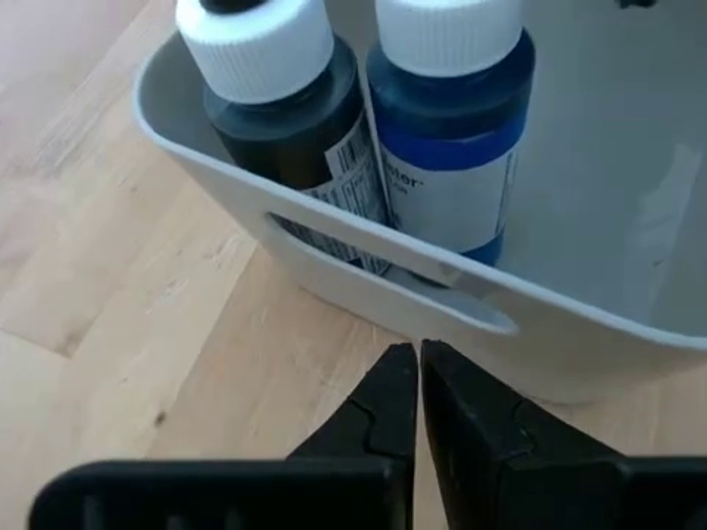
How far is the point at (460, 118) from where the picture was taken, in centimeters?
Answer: 9.1
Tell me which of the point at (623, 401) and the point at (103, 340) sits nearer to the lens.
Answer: point at (623, 401)
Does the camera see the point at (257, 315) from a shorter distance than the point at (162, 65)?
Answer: Nope
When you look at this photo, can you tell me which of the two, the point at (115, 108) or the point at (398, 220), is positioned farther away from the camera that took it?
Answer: point at (115, 108)
